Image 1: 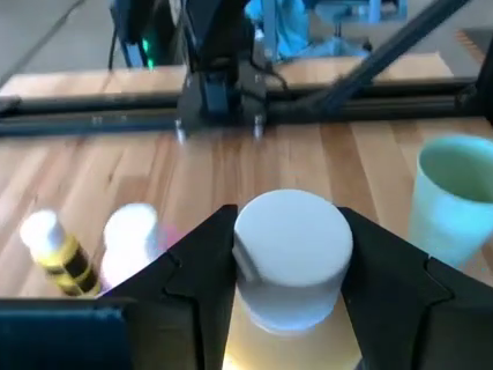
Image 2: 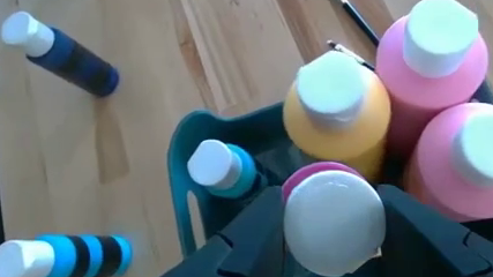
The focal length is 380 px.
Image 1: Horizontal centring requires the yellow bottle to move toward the right.
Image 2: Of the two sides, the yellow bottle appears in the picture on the right.
